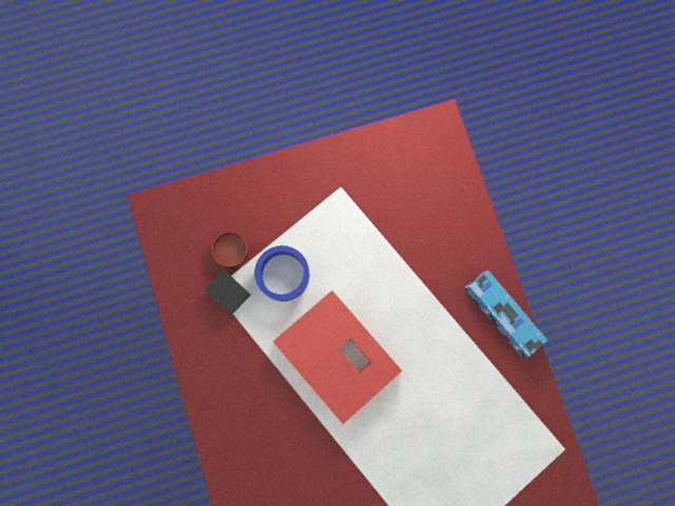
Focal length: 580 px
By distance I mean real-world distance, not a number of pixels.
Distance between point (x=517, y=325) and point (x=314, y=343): 14.1 inches
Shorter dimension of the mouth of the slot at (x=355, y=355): 1.1 inches
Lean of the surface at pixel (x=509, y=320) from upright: 90°
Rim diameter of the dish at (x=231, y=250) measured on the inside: 2.4 inches
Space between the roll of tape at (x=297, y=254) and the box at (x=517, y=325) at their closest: 11.2 inches
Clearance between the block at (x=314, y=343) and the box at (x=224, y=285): 3.5 inches
